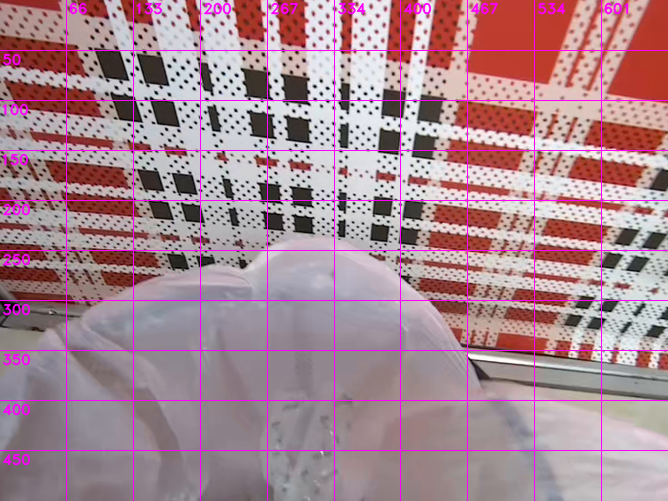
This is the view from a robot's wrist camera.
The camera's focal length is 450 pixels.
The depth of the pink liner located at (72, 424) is 193 mm.
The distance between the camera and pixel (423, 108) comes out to 378 mm.
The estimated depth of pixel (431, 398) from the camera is 194 mm.
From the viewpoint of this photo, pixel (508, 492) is 157 mm away.
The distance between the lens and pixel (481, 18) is 328 mm.
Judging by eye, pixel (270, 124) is 409 mm from the camera.
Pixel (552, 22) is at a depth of 321 mm.
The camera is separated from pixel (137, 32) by 378 mm.
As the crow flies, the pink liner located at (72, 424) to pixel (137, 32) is 285 mm.
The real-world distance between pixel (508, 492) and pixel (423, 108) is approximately 296 mm.
